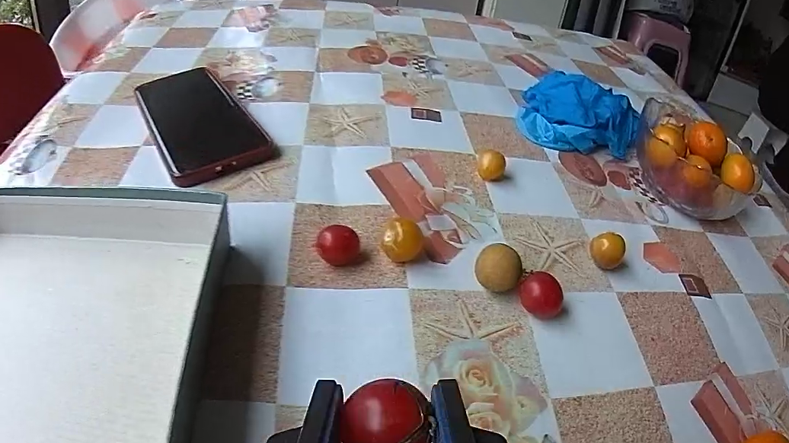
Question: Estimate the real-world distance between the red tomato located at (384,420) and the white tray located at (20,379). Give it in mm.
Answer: 184 millimetres

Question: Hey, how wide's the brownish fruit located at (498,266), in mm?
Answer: 24 millimetres

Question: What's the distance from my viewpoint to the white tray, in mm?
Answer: 167 millimetres

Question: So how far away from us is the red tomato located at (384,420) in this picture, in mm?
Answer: 104 millimetres

